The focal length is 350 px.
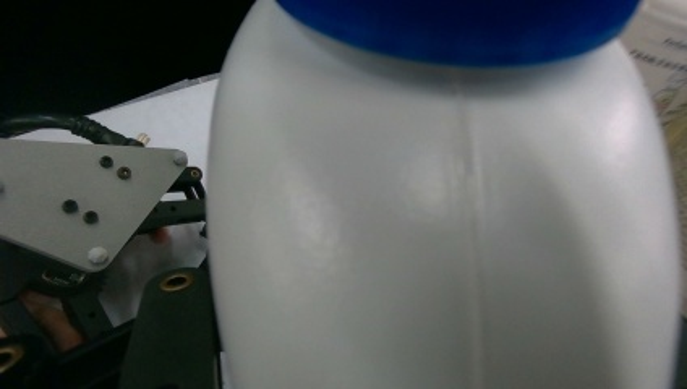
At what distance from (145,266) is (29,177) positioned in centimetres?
14.3

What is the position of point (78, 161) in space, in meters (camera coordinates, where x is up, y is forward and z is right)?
(0.012, 0.131, -0.099)

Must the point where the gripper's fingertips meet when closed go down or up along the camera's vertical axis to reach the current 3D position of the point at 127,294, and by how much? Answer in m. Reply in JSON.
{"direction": "down", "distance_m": 0.061}

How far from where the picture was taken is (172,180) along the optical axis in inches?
6.00

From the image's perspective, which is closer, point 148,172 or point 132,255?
point 148,172

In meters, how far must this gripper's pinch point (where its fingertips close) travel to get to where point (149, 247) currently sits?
0.211

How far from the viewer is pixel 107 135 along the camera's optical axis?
0.528ft

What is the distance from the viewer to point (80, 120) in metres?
0.160

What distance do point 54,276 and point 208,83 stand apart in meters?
0.270

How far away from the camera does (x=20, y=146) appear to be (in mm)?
121

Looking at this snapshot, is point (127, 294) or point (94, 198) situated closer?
point (94, 198)

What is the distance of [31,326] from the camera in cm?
14.3

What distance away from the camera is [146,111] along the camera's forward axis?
0.347 m

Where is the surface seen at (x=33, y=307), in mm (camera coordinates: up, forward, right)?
(-48, 149, -132)

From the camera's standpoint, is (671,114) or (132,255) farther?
(132,255)

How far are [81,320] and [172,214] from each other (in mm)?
68

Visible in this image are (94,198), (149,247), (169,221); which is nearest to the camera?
(94,198)

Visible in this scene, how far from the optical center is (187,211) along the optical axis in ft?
0.691

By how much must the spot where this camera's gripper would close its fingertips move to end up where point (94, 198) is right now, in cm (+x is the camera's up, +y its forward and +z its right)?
(0.5, 1.7, -10.1)

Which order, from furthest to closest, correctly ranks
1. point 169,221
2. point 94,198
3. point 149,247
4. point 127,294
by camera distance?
point 149,247 → point 127,294 → point 169,221 → point 94,198

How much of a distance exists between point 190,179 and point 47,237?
4.14 inches

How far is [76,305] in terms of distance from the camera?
6.22 inches

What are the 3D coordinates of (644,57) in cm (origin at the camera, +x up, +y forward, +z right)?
(5.0, 12.9, 11.1)

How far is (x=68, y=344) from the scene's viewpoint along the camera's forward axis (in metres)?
0.153

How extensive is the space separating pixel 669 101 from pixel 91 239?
217 millimetres

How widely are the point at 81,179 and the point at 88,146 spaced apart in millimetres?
14

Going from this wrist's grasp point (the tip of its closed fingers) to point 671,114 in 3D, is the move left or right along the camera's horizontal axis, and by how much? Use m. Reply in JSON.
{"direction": "right", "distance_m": 0.122}
